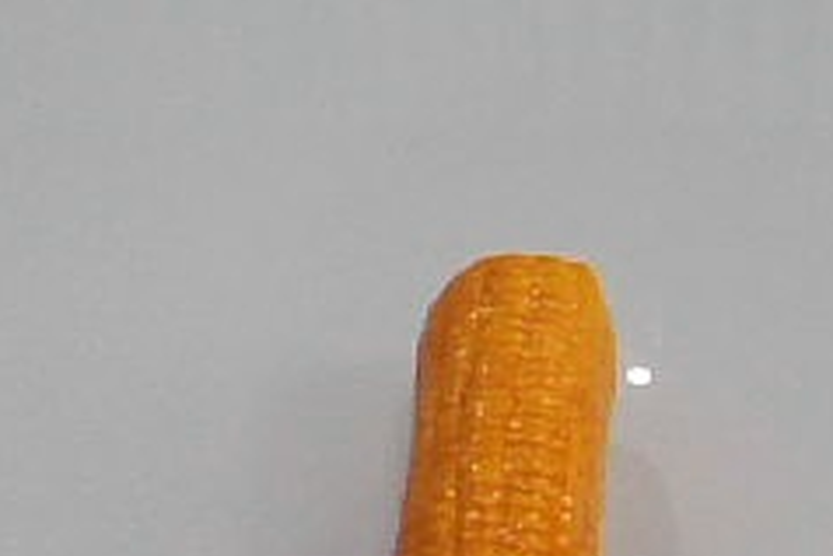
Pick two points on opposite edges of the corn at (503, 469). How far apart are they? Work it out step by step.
Actual size ≈ 3.9 cm
Endpoints: (412, 459), (607, 481)
Size in pixels = √((607 − 412)² + (481 − 459)²) = 196 px
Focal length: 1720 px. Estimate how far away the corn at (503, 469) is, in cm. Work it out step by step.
Distance = focal length × actual size ÷ size in pixels = 1720 × 3.9 ÷ 196 = 34.2 cm
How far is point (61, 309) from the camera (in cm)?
45.6
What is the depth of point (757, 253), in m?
0.469
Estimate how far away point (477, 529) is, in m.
0.309
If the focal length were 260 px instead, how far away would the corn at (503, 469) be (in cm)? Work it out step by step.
Distance = focal length × actual size ÷ size in pixels = 260 × 3.9 ÷ 196 = 5.2 cm
